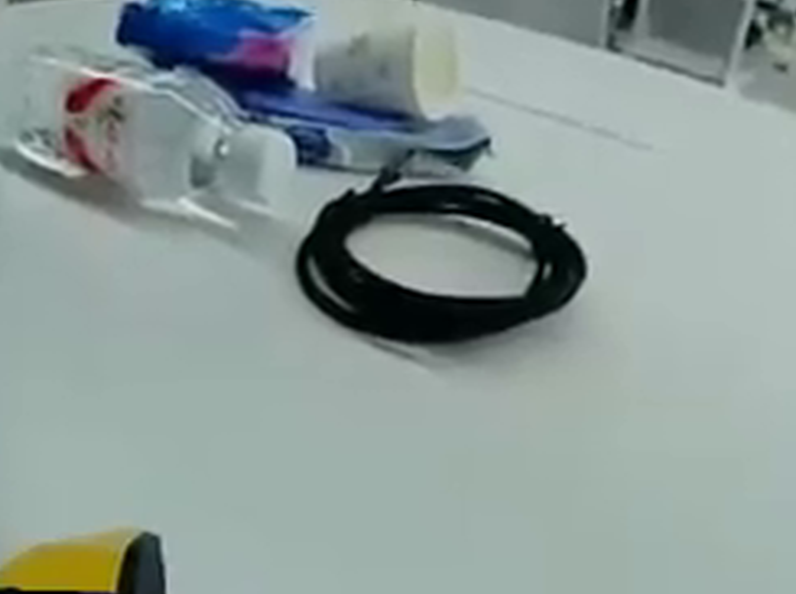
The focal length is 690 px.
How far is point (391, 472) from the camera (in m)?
0.19
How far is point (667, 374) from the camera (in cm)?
26.5
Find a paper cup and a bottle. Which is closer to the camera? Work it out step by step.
Paper cup: pixel (391, 66), depth: about 42.5 cm
Bottle: pixel (108, 115), depth: about 27.4 cm
Comparison: 27.4 < 42.5
Answer: bottle
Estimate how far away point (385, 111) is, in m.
0.44
